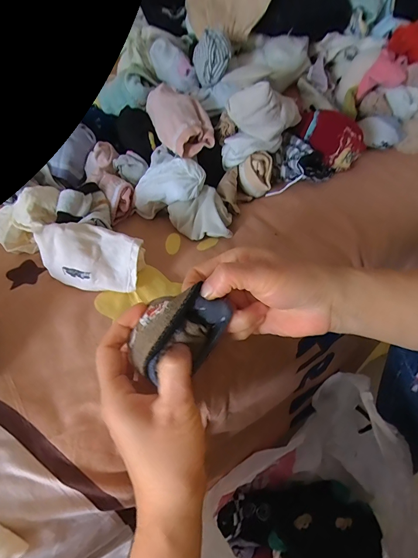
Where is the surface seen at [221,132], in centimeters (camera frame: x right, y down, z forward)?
(1.6, -18.3, 41.1)

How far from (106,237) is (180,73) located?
0.28 m

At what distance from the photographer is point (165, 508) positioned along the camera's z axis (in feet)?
0.66

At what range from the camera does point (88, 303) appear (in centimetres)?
33.4

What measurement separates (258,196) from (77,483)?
0.37 meters

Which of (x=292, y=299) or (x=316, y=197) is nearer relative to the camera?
(x=292, y=299)

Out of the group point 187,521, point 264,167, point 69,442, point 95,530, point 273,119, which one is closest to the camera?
point 187,521

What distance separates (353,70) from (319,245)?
29.8 centimetres

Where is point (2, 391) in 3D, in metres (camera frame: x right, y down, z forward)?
(-0.176, 0.096, 0.280)

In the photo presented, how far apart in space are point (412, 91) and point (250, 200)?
0.907 feet

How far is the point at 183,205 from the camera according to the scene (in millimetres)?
396

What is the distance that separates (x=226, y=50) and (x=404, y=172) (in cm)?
29.1

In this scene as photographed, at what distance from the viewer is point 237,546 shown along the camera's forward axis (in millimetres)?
512

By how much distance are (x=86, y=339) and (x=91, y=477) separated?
0.11 metres

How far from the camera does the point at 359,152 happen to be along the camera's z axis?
43.3 centimetres

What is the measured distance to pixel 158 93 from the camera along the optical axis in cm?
40.6

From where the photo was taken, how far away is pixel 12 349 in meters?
0.30

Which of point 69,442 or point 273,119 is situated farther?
point 273,119

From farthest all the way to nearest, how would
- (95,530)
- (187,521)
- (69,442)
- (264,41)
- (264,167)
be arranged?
(264,41) > (264,167) > (95,530) > (69,442) > (187,521)

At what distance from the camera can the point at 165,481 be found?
20.6 cm

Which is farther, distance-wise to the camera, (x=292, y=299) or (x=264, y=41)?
(x=264, y=41)

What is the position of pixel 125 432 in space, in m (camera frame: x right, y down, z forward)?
(-0.055, 0.101, 0.217)

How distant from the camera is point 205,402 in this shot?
306 millimetres
